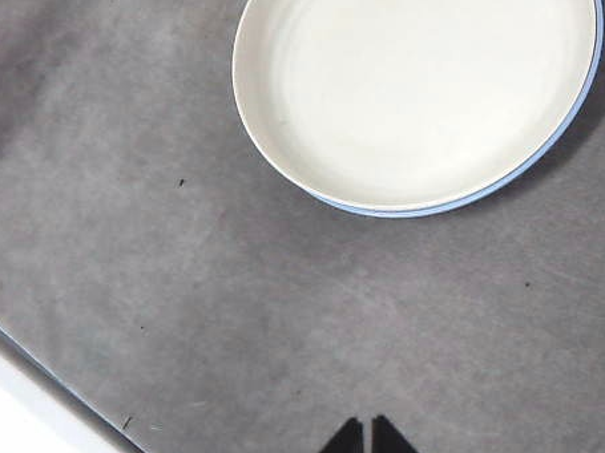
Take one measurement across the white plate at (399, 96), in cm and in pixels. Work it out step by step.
Actual size ≈ 19.4 cm
Opposite edges: (236, 96), (584, 96)
Size in pixels = 584 - 236 = 348 px
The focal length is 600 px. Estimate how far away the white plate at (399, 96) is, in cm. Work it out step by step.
Depth = focal length × actual size / size in pixels = 600 × 19.4 / 348 = 33.4 cm
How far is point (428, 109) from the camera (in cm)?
34.9
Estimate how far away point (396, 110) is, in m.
0.355
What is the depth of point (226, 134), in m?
0.398
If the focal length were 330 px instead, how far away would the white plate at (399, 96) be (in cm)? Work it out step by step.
Depth = focal length × actual size / size in pixels = 330 × 19.4 / 348 = 18.4 cm
